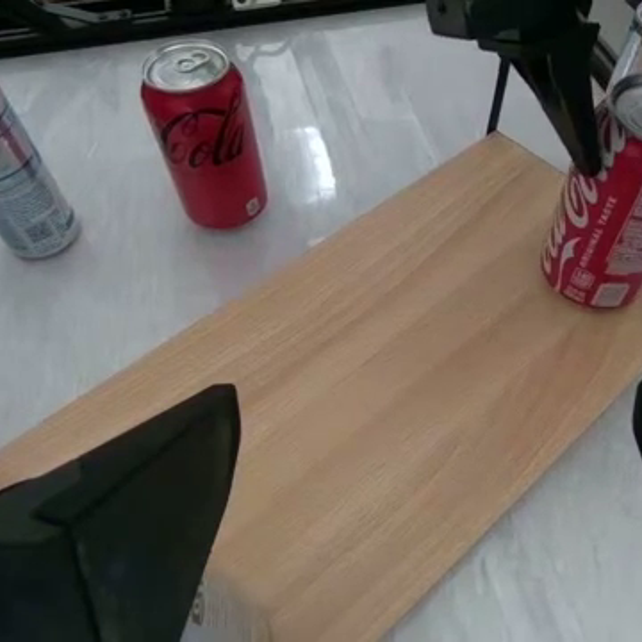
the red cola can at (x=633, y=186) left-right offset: Right 11.3 centimetres
